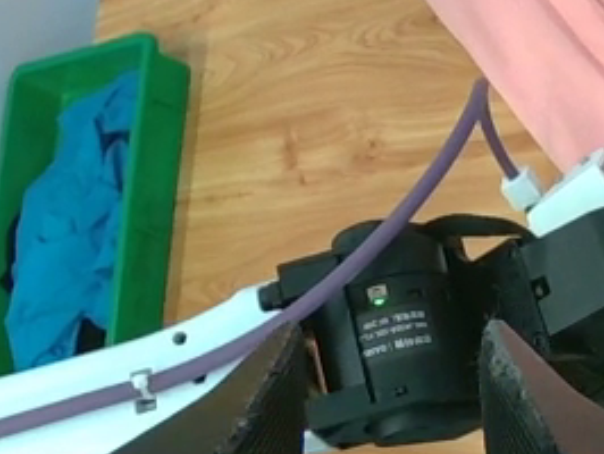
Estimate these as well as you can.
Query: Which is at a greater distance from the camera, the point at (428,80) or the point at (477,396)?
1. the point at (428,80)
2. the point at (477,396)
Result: 1.
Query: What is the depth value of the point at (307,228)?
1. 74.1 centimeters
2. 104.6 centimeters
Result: 1.
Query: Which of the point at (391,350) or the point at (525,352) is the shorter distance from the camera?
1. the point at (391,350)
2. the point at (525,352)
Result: 2.
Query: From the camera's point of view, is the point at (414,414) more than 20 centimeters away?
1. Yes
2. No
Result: 1.
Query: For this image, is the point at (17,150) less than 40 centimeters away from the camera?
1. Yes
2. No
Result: 2.
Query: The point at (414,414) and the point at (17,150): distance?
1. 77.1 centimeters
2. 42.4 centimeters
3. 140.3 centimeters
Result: 1.
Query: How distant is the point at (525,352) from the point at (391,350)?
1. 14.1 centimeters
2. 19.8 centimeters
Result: 2.
